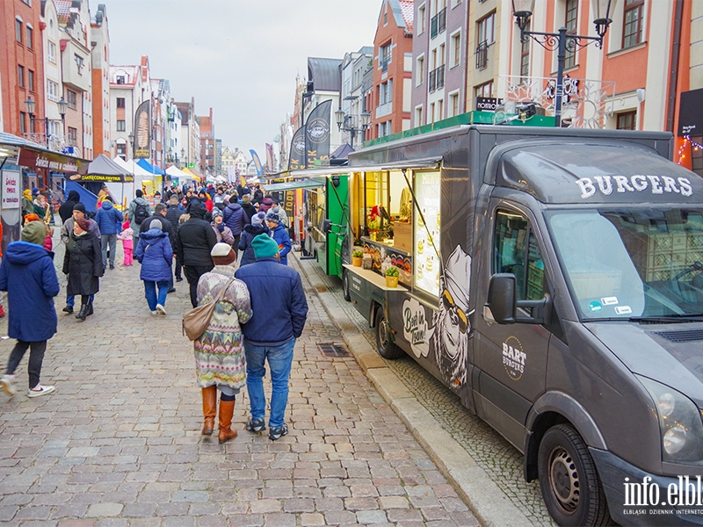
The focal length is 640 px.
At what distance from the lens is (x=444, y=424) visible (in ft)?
19.5

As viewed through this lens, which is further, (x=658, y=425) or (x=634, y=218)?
(x=634, y=218)

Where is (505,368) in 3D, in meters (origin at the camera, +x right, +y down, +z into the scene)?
(1.15, 0.78, 4.73)

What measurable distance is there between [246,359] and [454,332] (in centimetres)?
187

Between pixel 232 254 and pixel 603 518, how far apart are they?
3490mm

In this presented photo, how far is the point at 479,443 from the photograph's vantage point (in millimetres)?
5498

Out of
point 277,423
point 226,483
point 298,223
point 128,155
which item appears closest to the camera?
point 226,483

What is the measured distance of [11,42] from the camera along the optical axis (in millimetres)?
35189

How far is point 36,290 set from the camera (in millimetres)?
6451

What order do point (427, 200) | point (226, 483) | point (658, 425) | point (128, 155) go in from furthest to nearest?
point (128, 155)
point (427, 200)
point (226, 483)
point (658, 425)

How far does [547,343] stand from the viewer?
13.6 feet

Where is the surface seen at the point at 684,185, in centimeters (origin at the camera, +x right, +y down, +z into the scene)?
(243, -57, 460)

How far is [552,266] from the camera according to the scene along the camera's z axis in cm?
419

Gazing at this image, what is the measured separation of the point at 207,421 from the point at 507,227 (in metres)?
3.02

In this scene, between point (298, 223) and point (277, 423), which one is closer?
point (277, 423)

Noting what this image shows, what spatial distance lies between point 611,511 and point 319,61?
71.1 meters

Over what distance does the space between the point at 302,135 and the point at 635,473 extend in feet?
81.2

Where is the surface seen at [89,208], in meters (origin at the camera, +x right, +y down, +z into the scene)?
(-8.67, -1.82, 21.35)

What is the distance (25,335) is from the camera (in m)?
6.42

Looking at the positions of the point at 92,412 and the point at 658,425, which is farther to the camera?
the point at 92,412

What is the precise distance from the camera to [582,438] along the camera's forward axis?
152 inches

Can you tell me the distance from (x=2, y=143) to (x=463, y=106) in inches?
848

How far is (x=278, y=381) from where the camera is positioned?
5.56 metres
